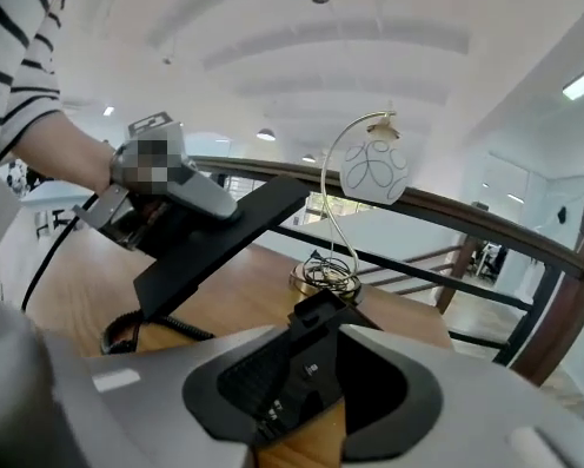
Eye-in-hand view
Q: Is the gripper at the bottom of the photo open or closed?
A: The gripper is open, with a gap between its two fingers.
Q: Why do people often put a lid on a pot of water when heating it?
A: A lid traps heat and steam, so the water boils faster.
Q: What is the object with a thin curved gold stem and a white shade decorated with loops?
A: A table lamp
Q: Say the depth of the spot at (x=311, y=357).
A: 14.5 cm.
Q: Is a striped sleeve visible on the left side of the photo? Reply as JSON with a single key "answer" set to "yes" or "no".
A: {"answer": "yes"}
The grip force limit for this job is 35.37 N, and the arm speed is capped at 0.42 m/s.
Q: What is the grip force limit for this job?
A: The grip force limit is 35.37 N.
